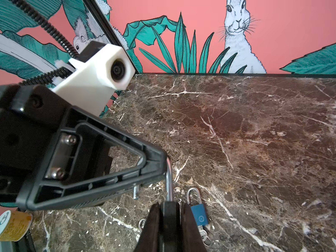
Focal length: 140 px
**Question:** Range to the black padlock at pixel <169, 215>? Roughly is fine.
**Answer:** The distance from the camera to the black padlock at pixel <169, 215> comes out to 3 in.

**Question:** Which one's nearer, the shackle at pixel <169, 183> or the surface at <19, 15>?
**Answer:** Between the shackle at pixel <169, 183> and the surface at <19, 15>, the lens is nearest to the shackle at pixel <169, 183>.

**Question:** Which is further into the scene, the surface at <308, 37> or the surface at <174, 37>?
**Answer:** Seen from the camera, of the surface at <308, 37> and the surface at <174, 37> the further one is the surface at <174, 37>.

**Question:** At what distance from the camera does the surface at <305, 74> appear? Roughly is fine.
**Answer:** The distance from the camera to the surface at <305, 74> comes out to 14 in.

